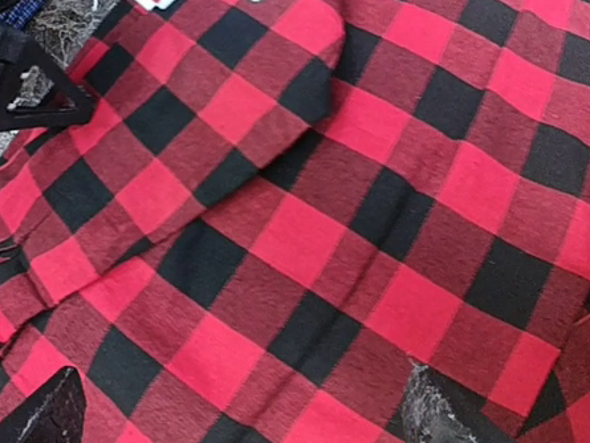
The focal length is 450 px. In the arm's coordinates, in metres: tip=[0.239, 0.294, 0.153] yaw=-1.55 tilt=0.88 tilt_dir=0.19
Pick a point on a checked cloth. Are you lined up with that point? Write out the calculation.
Checked cloth: pixel (341, 181)
Spot straight below the gripper: (298, 370)
Offset right in the image ≈ 0.028 m
Offset up in the image ≈ 0.101 m
Image right, in the arm's axes = (cos(yaw), sin(yaw)) = (cos(-1.55), sin(-1.55)) = (0.021, -1.000)
Image up, in the arm's axes = (-sin(yaw), cos(yaw)) = (1.000, 0.021)
Move = offset right × image right + offset up × image up = 0.028 × (0.021, -1.000) + 0.101 × (1.000, 0.021) = (0.102, -0.026) m
Goal = tip + move = (0.239, 0.294) + (0.102, -0.026) = (0.341, 0.268) m
Distance to move = √(0.102² + (-0.026)²) = 0.105 m
Lined up (within 0.02 m)? 0.105 ≥ 0.02, so no
